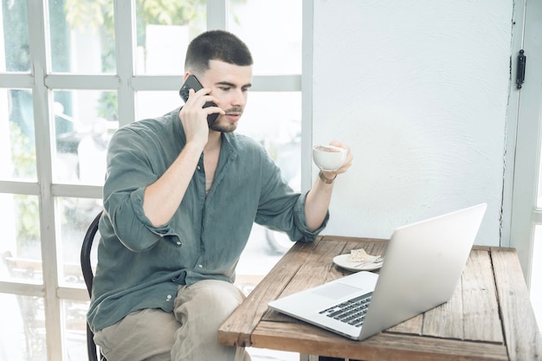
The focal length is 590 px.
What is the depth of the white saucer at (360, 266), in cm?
155.1
